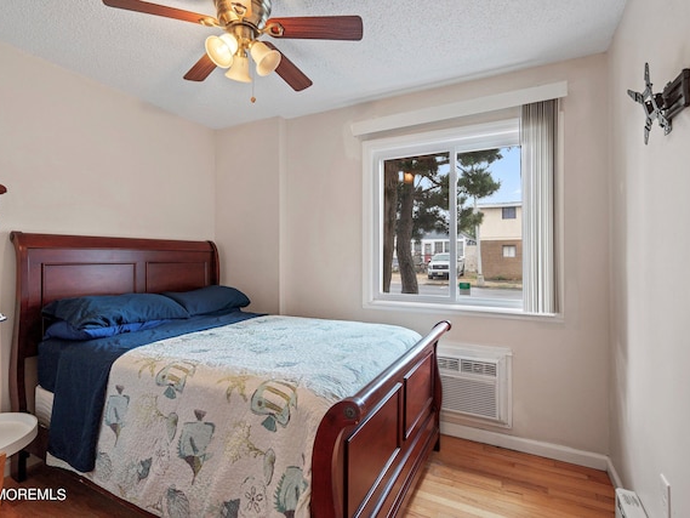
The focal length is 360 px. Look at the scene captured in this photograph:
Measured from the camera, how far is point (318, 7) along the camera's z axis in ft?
6.08

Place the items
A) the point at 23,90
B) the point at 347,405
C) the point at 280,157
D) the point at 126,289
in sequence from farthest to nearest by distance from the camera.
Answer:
1. the point at 280,157
2. the point at 126,289
3. the point at 23,90
4. the point at 347,405

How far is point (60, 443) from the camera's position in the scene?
1794 mm

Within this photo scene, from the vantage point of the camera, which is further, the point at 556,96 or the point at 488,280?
the point at 488,280

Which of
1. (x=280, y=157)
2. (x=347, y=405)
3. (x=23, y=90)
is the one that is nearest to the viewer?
(x=347, y=405)

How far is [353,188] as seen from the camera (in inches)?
119

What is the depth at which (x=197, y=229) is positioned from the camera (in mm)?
3417

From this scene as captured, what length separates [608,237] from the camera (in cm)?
223

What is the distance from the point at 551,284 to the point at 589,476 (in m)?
1.15

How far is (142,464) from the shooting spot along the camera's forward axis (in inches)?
61.0

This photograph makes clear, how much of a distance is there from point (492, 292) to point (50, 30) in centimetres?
326

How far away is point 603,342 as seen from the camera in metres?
2.26

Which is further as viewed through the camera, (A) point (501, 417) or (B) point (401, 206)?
(B) point (401, 206)

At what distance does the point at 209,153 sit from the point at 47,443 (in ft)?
8.65

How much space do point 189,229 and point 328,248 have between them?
1.34 m

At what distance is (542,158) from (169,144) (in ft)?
9.66

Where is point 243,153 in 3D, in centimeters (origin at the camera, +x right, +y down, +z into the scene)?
(-99, -102, 346)

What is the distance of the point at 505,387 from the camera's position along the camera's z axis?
8.12 feet

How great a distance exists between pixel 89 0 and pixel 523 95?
2.53 metres

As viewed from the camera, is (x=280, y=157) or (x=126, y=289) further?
(x=280, y=157)

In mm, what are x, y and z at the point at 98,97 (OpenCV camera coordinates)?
(-1812, -1186, 2588)

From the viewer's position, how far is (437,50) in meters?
2.23

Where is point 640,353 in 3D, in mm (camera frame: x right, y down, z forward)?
(1368, 438, 1713)
